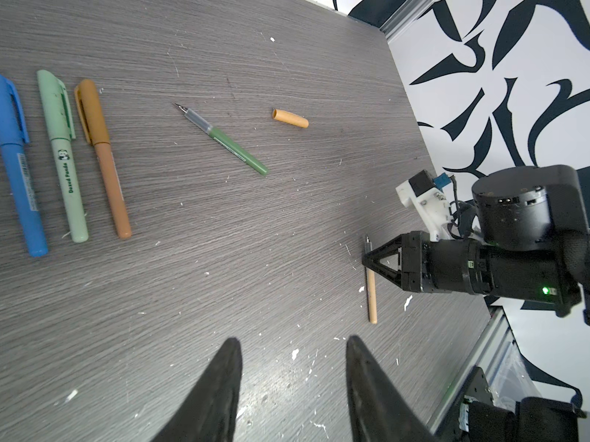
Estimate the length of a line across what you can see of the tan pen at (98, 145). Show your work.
Physical size ≈ 13.7 cm
Endpoints: (82, 80), (122, 238)
Apparent size = sqrt((122 - 82)^2 + (238 - 80)^2) = 163 px
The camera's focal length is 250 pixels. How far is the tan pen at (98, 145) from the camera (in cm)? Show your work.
Distance from the camera = focal length * physical size / apparent size = 250 * 13.7 / 163 = 21.0 cm
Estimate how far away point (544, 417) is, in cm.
32.8
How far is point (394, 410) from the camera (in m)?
0.065
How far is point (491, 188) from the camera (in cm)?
22.5
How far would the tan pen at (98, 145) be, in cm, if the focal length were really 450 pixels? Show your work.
Distance from the camera = focal length * physical size / apparent size = 450 * 13.7 / 163 = 37.8 cm
